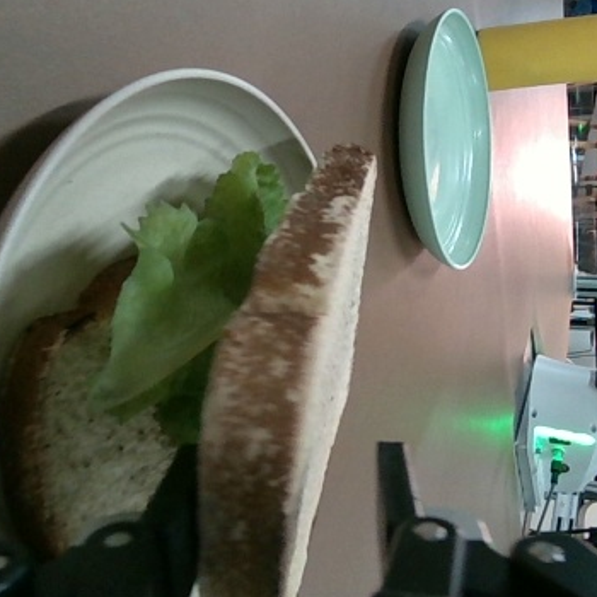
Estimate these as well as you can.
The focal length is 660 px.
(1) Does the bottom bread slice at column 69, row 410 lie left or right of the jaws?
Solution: Left.
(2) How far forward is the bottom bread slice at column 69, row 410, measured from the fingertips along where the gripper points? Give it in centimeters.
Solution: About 1.6 cm.
